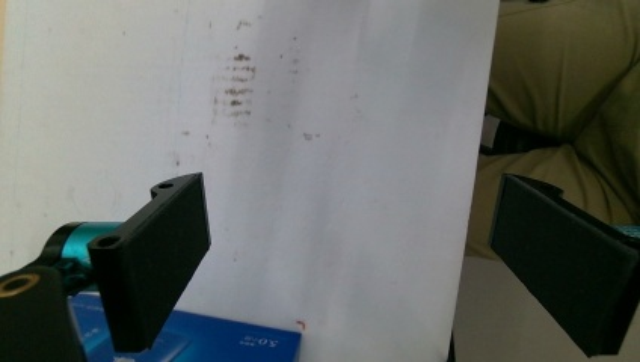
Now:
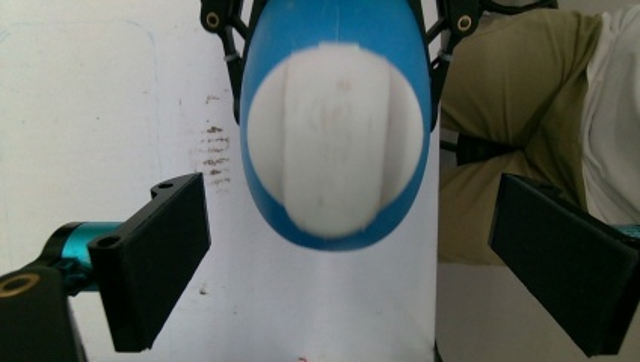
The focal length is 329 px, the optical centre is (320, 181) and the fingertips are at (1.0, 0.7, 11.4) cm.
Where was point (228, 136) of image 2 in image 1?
[255, 66]
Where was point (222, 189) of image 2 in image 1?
[241, 122]
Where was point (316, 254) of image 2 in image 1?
[331, 207]
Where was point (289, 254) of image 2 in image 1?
[301, 202]
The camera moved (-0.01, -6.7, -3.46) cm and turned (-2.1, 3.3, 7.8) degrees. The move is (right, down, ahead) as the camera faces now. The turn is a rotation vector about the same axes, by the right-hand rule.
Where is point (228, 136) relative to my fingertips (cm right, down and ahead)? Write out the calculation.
Match in image 1: (255, 66)
Lens distortion: small
Corrected for the turn = (255, 66) rotated by (2.1, -3.3, -7.8) degrees = (218, 62)
Parallax in y = 62 - 136 = -74 px
Pixels from centre = 62 - 181 = -119 px
Depth = (focal length * move down - pixels from centre * move ahead) / parallax = (329 * (-6.7) - (-119) * (-3.46)) / (-74) = (-2204.3 - 411.74) / (-74) = -2616.04 / (-74) = 35.4 cm
Right of the camera = (x - centre x) * depth / focal length = (228 - 320) * 35.4 / 329 = -9.9 cm
Down from the camera = (y - centre y) * depth / focal length = (136 - 181) * 35.4 / 329 = -4.8 cm
Offset = (right, down, depth) - fingertips = (-9.9, -4.8, 35.4) - (1.0, 0.7, 11.4) = (-10.9, -5.5, 24.0) cm
Would the fingertips close on that exact spot? no
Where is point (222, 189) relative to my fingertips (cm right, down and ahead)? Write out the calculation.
Match in image 1: (241, 122)
Lens distortion: small
Corrected for the turn = (241, 122) rotated by (2.1, -3.3, -7.8) degrees = (212, 121)
Parallax in y = 121 - 189 = -68 px
Pixels from centre = 121 - 181 = -60 px
Depth = (focal length * move down - pixels from centre * move ahead) / parallax = (329 * (-6.7) - (-60) * (-3.46)) / (-68) = (-2204.3 - 207.6) / (-68) = -2411.9 / (-68) = 35.5 cm
Right of the camera = (x - centre x) * depth / focal length = (222 - 320) * 35.5 / 329 = -10.6 cm
Down from the camera = (y - centre y) * depth / focal length = (189 - 181) * 35.5 / 329 = 0.9 cm
Offset = (right, down, depth) - fingertips = (-10.6, 0.9, 35.5) - (1.0, 0.7, 11.4) = (-11.6, 0.2, 24.1) cm
Would the fingertips close on that exact spot? no
